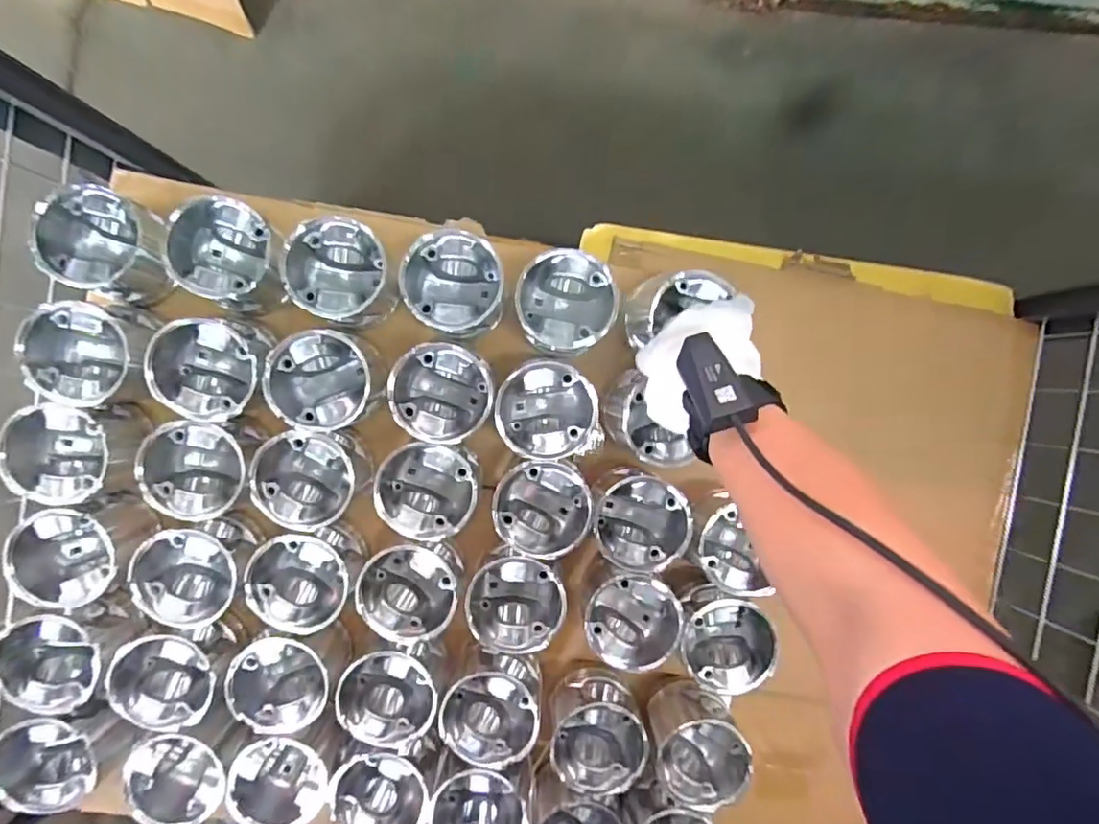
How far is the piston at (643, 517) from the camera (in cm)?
57.8
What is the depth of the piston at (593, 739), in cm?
59.4
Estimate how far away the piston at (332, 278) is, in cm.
55.7
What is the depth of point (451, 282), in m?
0.524
